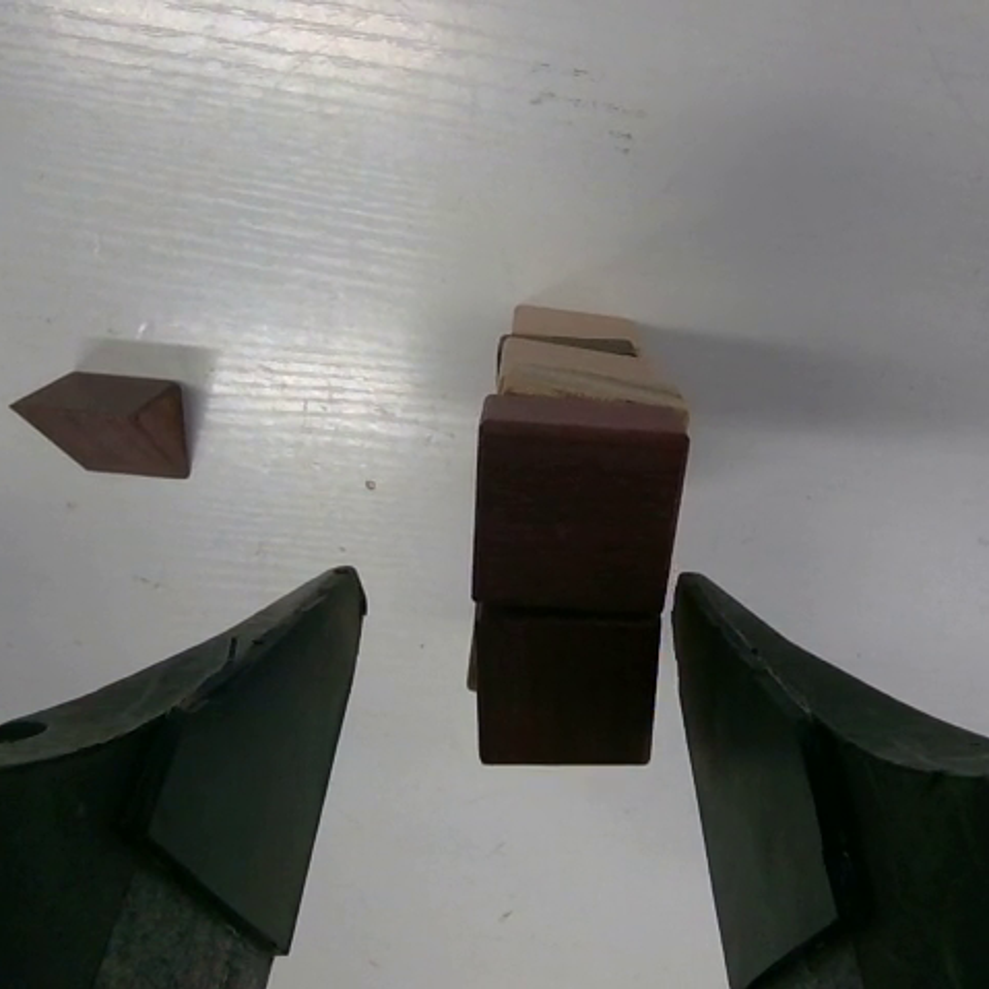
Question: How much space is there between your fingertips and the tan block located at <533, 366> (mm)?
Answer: Roughly 41 mm.

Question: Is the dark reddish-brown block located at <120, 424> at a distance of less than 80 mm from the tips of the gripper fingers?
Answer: No.

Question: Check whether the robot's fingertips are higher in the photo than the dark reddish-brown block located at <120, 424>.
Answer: No.

